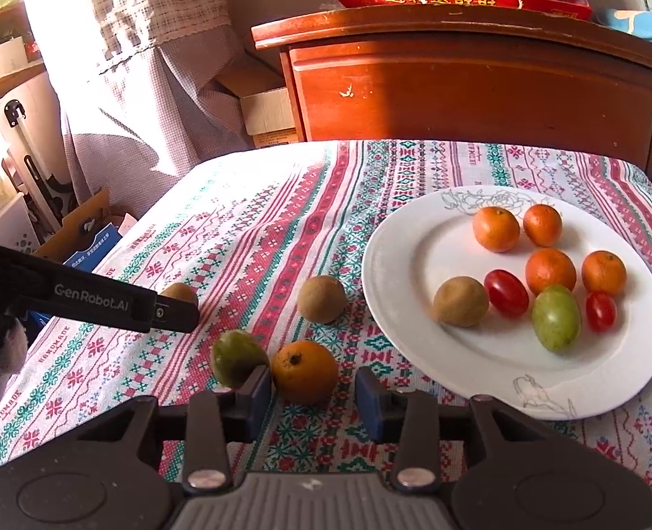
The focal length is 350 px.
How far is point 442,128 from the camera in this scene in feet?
1.19

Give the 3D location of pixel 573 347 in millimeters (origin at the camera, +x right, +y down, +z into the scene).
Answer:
(132, 41, 152)

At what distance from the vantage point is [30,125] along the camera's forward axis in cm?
51.7

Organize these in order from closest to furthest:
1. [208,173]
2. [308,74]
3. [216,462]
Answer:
[216,462], [308,74], [208,173]

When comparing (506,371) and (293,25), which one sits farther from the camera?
(293,25)

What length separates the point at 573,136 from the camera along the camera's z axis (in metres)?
0.31

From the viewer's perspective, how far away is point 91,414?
0.17 metres

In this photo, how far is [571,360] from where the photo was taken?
14.6 cm

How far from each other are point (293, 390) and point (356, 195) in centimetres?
20.6

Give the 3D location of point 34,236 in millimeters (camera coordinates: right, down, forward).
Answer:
(-595, -72, 547)

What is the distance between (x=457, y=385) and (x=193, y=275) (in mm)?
200

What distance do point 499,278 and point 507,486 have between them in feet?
0.49

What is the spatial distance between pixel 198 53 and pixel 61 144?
1.287 ft

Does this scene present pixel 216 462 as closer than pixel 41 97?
Yes

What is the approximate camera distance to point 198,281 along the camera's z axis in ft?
0.83

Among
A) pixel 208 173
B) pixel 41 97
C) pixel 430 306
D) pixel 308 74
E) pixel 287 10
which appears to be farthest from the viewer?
pixel 287 10

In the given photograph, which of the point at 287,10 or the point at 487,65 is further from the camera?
the point at 287,10

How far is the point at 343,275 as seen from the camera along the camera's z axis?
23.5 cm

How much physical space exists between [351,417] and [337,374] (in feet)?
0.07

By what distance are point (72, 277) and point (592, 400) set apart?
0.22m

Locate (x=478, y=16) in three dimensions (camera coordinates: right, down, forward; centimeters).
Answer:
(14.9, -24.2, 25.8)

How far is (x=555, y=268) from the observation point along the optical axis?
0.558 ft

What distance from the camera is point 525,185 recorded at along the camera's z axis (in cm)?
29.7
